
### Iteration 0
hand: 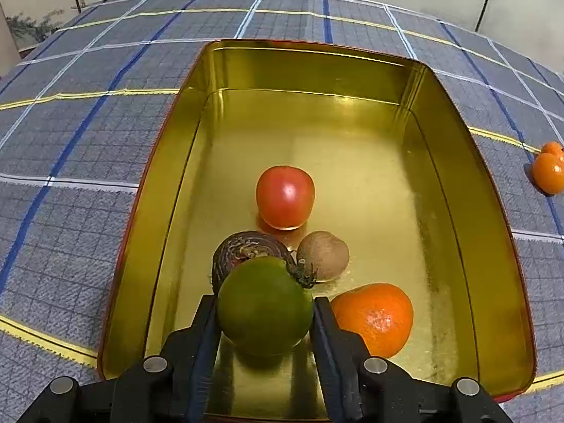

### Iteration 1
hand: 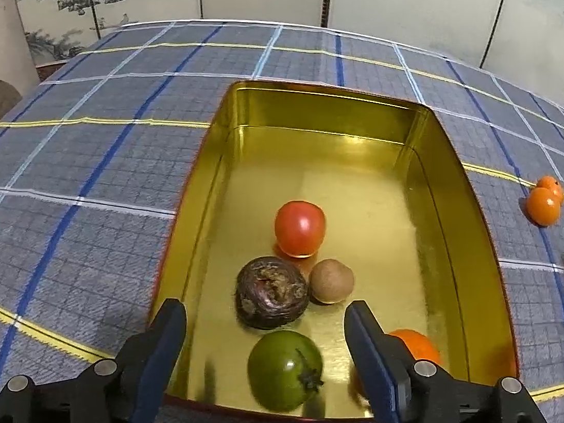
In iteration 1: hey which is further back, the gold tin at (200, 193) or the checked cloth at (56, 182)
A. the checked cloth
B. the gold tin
A. the checked cloth
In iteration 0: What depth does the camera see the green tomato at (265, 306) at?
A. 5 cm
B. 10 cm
B. 10 cm
